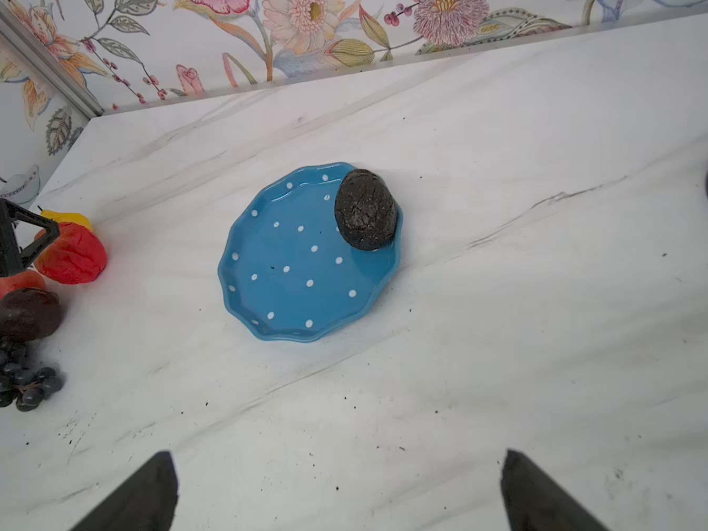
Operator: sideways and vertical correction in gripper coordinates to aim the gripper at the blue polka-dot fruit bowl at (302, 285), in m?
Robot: 0.038 metres left, 0.075 metres down
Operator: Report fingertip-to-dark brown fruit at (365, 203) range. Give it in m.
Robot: 0.236 metres
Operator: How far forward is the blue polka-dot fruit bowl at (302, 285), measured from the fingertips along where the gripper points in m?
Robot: 0.249 metres
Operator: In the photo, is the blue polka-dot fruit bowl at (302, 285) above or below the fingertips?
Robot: above
